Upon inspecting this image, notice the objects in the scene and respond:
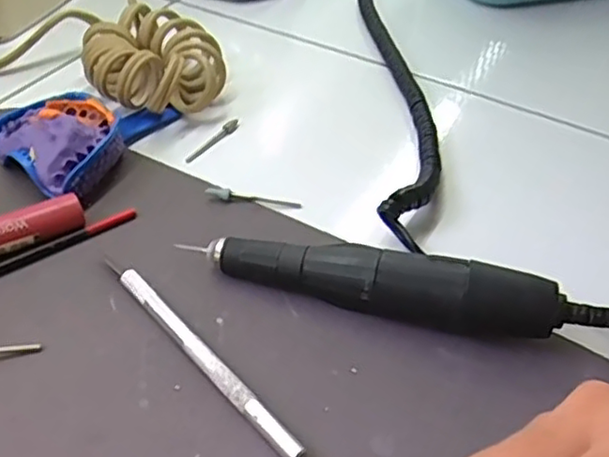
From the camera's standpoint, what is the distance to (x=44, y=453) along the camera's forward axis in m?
0.234

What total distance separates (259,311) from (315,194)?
0.302 m

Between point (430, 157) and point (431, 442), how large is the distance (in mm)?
164

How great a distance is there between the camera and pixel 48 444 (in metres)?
0.237

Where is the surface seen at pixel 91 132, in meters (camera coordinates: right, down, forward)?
(-0.113, -0.051, 0.342)

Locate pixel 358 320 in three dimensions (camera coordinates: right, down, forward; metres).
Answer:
(0.024, 0.040, 0.282)

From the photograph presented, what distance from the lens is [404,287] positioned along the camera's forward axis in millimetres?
263

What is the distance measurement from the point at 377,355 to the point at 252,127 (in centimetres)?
32.2

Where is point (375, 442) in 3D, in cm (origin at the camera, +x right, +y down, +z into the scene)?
(2.7, 8.0, 24.0)

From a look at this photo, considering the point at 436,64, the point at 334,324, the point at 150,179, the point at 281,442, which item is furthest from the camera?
the point at 436,64

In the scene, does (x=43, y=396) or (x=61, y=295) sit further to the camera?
(x=61, y=295)

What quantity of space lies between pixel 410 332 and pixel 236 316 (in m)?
0.075

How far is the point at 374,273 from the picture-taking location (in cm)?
26.7

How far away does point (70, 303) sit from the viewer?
0.930 feet

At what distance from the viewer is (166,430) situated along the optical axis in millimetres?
241

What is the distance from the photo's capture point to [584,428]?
158 mm

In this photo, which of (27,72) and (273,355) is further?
(27,72)

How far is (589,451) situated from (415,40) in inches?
21.46

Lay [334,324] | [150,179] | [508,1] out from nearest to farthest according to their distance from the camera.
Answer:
1. [334,324]
2. [150,179]
3. [508,1]

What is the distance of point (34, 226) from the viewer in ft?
0.977

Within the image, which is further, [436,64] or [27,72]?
[436,64]

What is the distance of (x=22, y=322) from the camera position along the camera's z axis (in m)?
0.276

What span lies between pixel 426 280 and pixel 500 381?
52 mm
